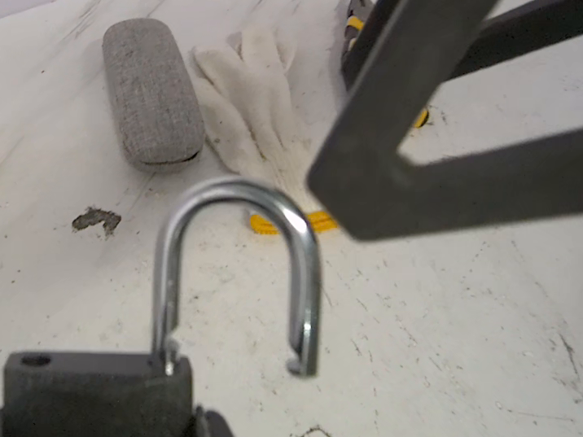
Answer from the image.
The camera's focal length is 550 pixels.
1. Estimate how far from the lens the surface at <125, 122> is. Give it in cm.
36.3 cm
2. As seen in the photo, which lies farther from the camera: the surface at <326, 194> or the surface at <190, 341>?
the surface at <190, 341>
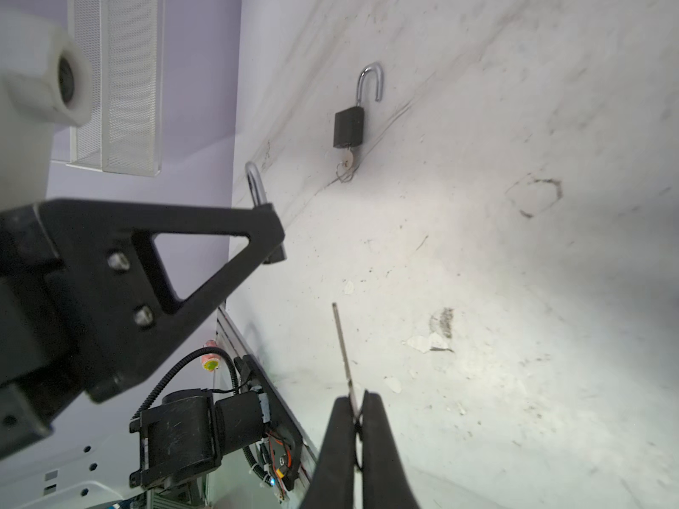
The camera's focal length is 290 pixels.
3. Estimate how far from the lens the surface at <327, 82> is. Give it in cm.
29.0 cm
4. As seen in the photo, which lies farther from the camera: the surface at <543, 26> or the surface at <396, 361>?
the surface at <396, 361>
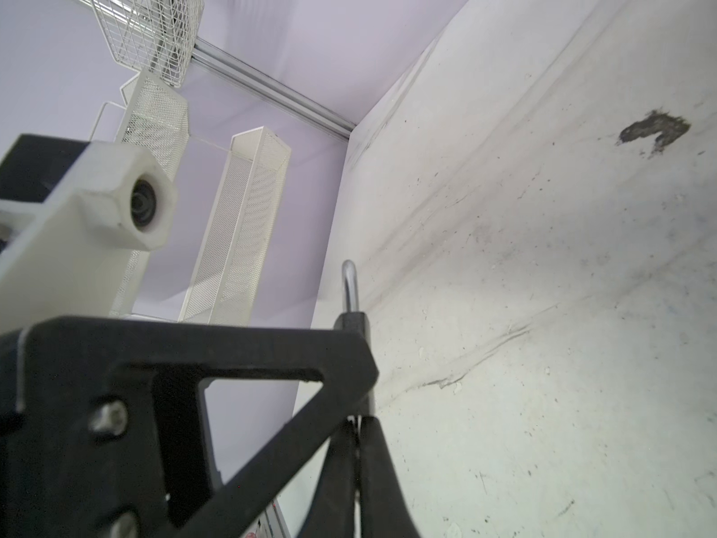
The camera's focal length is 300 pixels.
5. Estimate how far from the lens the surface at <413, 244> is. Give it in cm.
36.0 cm
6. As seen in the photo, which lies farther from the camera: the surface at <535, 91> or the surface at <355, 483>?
the surface at <535, 91>
